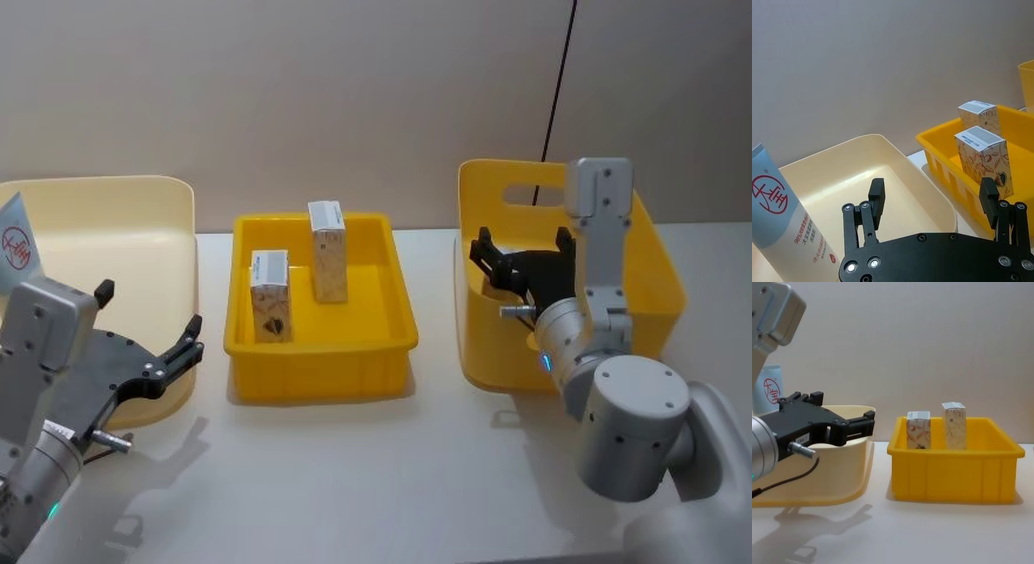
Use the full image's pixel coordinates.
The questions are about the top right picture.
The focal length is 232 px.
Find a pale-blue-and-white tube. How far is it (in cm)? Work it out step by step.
Location: (773, 217)
Endpoints: (753, 242), (804, 208)
Size in the image = √((804 − 753)² + (242 − 208)²) = 61 px
Actual size ≈ 5.3 cm
Depth = focal length × actual size ÷ size in the image = 232 × 5.3 ÷ 61 = 20.2 cm
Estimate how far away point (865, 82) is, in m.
0.44
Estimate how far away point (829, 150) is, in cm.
44.3
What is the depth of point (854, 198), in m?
0.41
